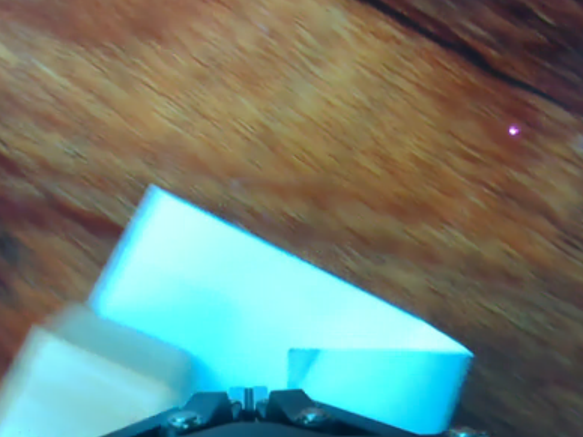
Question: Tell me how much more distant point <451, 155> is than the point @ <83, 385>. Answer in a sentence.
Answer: Point <451, 155> is farther by 64 millimeters.

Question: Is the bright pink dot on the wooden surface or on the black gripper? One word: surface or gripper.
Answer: surface

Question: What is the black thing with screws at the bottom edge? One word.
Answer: gripper

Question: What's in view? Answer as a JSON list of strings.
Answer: ["wooden surface", "bright pale blue folded-looking object", "whitish blocky object", "black gripper", "small pink dot of light"]

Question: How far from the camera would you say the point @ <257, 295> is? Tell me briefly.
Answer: About 334 millimeters from the camera.

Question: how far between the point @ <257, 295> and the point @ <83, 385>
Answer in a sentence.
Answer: I'd say 96 millimeters.

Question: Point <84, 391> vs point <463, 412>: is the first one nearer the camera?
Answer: Yes.

